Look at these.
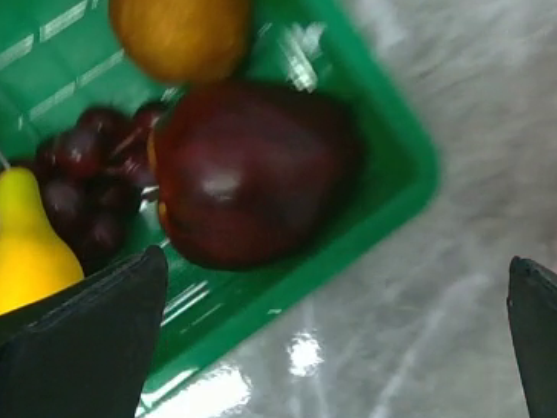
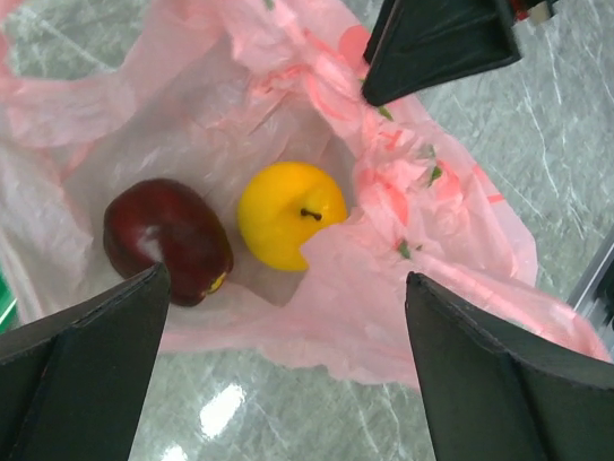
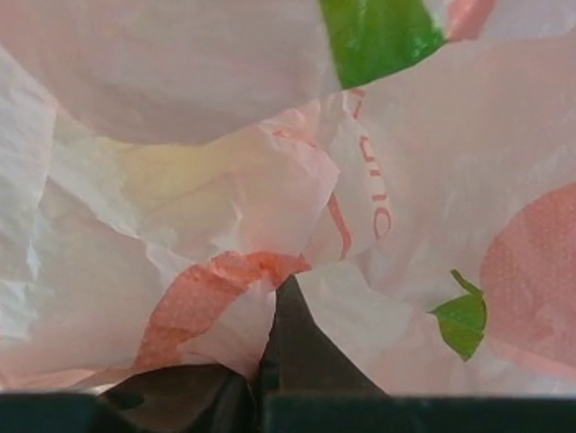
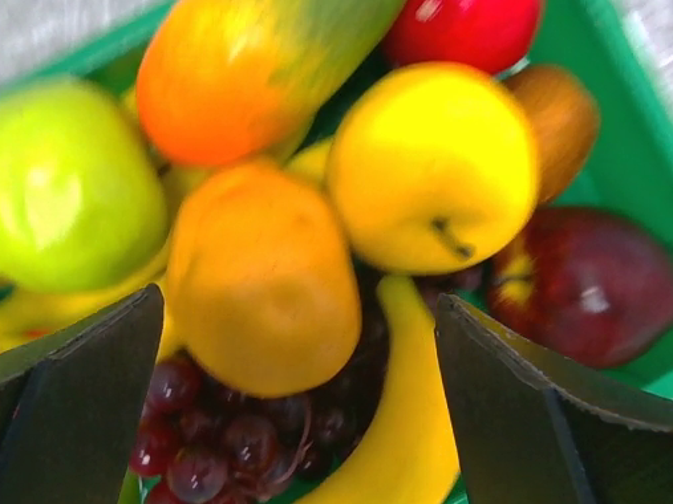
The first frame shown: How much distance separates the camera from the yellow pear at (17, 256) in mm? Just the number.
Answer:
211
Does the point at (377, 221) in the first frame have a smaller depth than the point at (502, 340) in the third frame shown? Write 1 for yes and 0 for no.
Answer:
0
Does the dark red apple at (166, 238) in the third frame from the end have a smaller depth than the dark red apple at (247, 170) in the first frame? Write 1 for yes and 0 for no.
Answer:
0
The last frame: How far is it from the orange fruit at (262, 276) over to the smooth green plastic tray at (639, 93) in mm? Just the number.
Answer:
179
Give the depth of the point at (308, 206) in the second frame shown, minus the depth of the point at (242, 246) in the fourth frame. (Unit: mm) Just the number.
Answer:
145
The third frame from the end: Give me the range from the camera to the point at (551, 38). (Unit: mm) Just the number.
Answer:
489
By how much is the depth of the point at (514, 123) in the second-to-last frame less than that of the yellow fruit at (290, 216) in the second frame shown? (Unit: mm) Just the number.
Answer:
125
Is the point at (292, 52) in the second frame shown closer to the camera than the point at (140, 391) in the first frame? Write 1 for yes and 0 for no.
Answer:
0
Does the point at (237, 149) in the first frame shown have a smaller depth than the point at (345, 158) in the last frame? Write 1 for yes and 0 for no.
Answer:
0
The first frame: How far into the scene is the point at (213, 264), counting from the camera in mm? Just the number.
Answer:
234
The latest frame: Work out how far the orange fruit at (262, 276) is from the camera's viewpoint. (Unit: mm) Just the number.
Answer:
160
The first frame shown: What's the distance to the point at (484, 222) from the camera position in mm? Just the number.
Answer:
295
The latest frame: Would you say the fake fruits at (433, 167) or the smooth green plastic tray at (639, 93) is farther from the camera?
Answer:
smooth green plastic tray
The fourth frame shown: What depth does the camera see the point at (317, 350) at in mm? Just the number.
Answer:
166
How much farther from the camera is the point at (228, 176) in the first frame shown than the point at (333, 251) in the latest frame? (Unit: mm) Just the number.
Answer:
43
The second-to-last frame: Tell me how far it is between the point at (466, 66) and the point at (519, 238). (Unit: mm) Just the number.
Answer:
52
